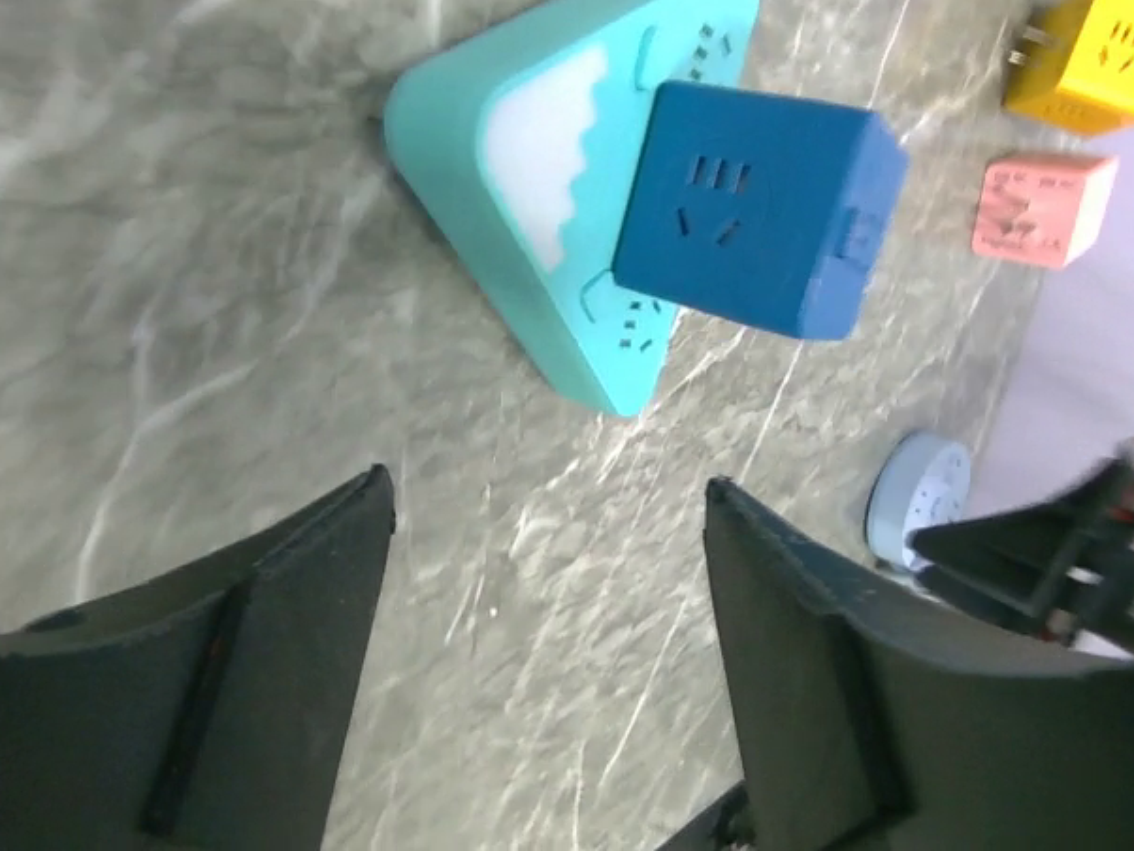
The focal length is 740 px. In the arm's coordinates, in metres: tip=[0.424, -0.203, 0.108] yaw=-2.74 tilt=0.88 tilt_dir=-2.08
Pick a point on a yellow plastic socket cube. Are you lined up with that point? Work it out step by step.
Yellow plastic socket cube: at (1095, 74)
Spot straight below the gripper: (335, 373)
Offset right in the image: about 0.428 m
Offset up in the image: about 0.090 m
Image right, in the arm's axes = (cos(yaw), sin(yaw)) = (cos(-2.74), sin(-2.74)) = (-0.920, -0.391)
Image up, in the arm's axes = (-sin(yaw), cos(yaw)) = (0.391, -0.920)
Move = offset right * image right + offset up * image up = 0.428 * (-0.920, -0.391) + 0.090 * (0.391, -0.920) = (-0.359, -0.250) m
New position = tip + move = (0.424, -0.203) + (-0.359, -0.250) = (0.065, -0.453) m
Length of the move = sqrt((-0.359)^2 + (-0.250)^2) = 0.437 m
Lined up (within 0.02 m)? 0.437 >= 0.02, so no
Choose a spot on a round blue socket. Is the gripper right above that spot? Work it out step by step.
Round blue socket: at (920, 492)
Spot straight below the gripper: (335, 373)
Offset right in the image: about 0.396 m
Offset up in the image: about -0.177 m
Image right, in the arm's axes = (cos(yaw), sin(yaw)) = (cos(-2.74), sin(-2.74)) = (-0.920, -0.391)
Image up, in the arm's axes = (-sin(yaw), cos(yaw)) = (0.391, -0.920)
Move = offset right * image right + offset up * image up = 0.396 * (-0.920, -0.391) + (-0.177) * (0.391, -0.920) = (-0.434, 0.008) m
New position = tip + move = (0.424, -0.203) + (-0.434, 0.008) = (-0.010, -0.195) m
Length of the move = sqrt((-0.434)^2 + 0.008^2) = 0.434 m
Lined up (within 0.02 m)? 0.434 >= 0.02, so no
